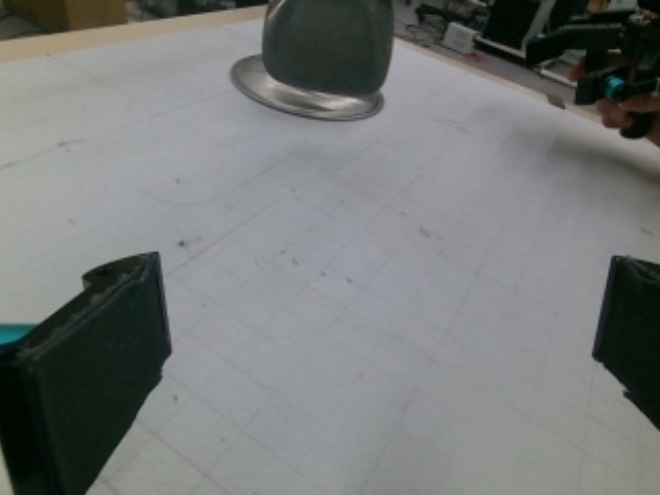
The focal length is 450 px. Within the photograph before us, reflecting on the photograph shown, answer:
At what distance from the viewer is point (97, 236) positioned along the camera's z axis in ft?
0.741

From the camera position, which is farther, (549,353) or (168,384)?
(549,353)

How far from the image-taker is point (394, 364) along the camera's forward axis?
0.664 ft

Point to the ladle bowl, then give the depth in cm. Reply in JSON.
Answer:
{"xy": [328, 40], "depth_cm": 35.3}

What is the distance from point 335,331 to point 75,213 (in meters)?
0.149

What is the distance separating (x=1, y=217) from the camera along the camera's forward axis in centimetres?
22.2

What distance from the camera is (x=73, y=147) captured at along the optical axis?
27.9cm

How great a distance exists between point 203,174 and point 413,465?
207 millimetres

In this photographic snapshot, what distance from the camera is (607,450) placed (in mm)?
190

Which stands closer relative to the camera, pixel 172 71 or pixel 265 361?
pixel 265 361

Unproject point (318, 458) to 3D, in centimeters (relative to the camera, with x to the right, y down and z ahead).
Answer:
(-0.4, 7.7, 16.3)

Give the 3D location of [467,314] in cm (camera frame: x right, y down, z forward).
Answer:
(7.3, 3.6, 23.7)

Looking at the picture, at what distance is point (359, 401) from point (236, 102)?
27.9 centimetres

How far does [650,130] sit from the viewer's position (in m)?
0.425

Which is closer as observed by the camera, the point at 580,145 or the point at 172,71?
the point at 172,71

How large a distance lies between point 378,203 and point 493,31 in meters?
3.636

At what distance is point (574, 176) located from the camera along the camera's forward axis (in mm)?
402

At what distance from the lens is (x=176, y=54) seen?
1.400 feet
